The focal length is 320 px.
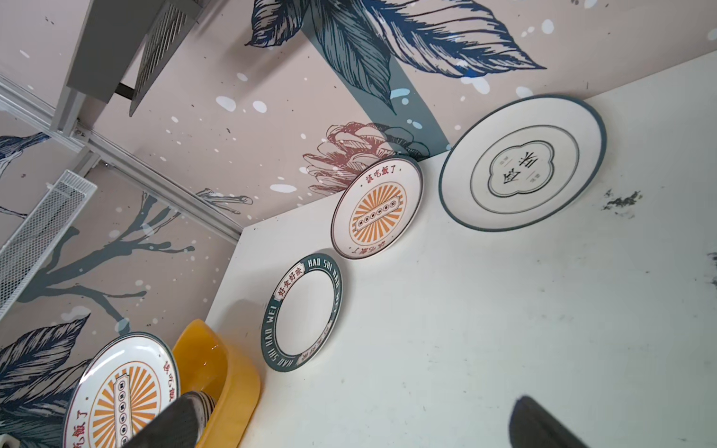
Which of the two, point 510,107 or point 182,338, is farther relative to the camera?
point 182,338

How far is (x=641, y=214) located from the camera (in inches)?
11.04

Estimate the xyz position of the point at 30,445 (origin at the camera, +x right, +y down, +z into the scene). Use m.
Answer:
(-0.578, 0.365, 0.542)

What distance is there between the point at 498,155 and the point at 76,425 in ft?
2.06

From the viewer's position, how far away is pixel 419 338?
360mm

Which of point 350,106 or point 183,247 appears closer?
point 350,106

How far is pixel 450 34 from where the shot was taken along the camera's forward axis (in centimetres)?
37.7

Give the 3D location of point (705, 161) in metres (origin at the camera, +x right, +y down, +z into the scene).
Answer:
(0.287, -0.049, 0.270)

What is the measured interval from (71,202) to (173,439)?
69.7cm

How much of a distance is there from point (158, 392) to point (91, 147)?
53.4cm

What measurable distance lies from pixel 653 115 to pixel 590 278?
6.62 inches

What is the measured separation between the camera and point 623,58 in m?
0.35

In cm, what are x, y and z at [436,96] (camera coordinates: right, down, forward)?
(10.7, -16.3, 44.2)

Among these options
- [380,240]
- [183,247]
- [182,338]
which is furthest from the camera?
[183,247]

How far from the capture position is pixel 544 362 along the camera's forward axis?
0.27 metres

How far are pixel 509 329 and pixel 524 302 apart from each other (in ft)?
0.09

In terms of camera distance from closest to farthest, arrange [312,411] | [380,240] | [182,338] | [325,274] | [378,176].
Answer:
[312,411] < [380,240] < [325,274] < [378,176] < [182,338]

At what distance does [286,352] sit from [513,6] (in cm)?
50.3

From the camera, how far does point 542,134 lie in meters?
0.38

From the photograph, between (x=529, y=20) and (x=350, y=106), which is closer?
(x=529, y=20)

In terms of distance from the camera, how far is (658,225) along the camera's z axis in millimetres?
269

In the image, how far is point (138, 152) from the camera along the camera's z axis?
0.71 metres

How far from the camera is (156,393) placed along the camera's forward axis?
1.293 feet
